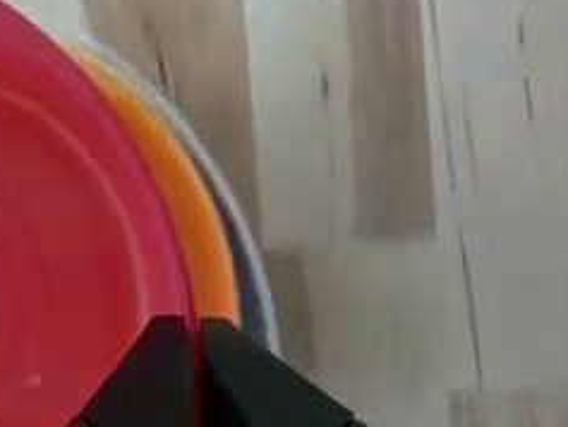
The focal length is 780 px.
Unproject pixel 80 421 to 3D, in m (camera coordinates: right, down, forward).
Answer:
(-0.019, 0.020, 0.072)

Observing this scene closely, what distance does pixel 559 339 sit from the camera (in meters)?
0.210

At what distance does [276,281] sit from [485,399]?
6.0cm

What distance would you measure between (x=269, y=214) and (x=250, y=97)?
1.24 inches

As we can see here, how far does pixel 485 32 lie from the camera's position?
212 millimetres

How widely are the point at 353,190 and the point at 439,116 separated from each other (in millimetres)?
28

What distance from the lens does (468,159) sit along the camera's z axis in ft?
0.691

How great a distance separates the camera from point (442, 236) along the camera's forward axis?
0.689 feet

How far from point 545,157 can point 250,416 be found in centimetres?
15.5

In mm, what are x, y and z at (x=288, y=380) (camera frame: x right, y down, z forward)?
(0, 18, 86)

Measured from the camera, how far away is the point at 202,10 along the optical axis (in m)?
0.209

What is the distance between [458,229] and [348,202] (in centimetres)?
2.8

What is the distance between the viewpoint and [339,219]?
0.209 m

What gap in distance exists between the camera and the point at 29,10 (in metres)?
0.207

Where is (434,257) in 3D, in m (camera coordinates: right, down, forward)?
(0.037, 0.012, 0.210)

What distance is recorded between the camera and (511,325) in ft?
0.688

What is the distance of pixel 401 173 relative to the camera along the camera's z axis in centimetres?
21.0
